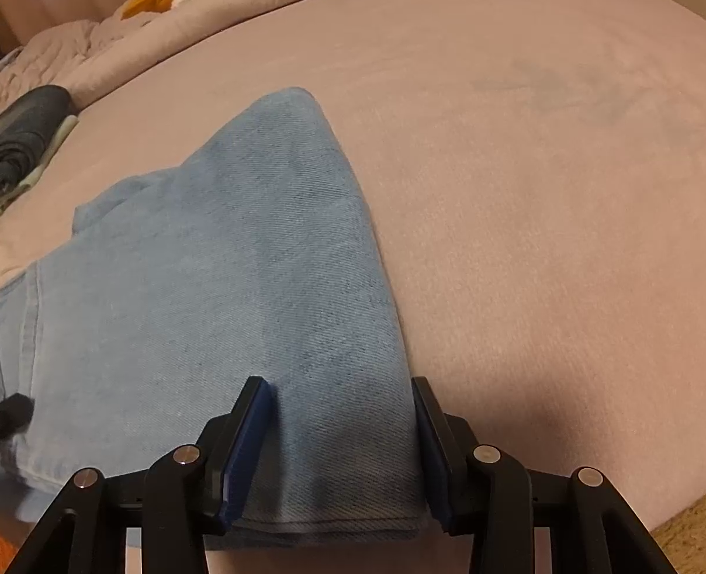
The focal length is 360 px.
Question: So how far away from us is the point at (87, 42) in this picture in m? Reply in plain English.
Answer: The distance between the camera and the point at (87, 42) comes out to 0.682 m.

Question: I'd like to know the distance between the point at (527, 517) and the point at (315, 210). Answer in m. Reply in plain English.
Answer: The 3D distance between the point at (527, 517) and the point at (315, 210) comes to 0.121 m.

Question: What's the depth of the point at (286, 127) in this frame in m? Reply in plain English.
Answer: The point at (286, 127) sits 0.152 m from the camera.

Question: Give the depth of the point at (315, 210) relative to the camera. Answer in m. Reply in plain English.
Answer: The point at (315, 210) lies at roughly 0.136 m from the camera.

Question: How much distance separates the camera from the point at (527, 517) in m? Reply in plain English.
Answer: From where the picture was taken, the point at (527, 517) is about 0.052 m away.

Question: how much behind the point at (440, 248) is the point at (476, 62)
Answer in m. Reply in plain English.
Answer: The distance from the camera to the point at (476, 62) minus the distance to the point at (440, 248) comes out to 0.071 m.

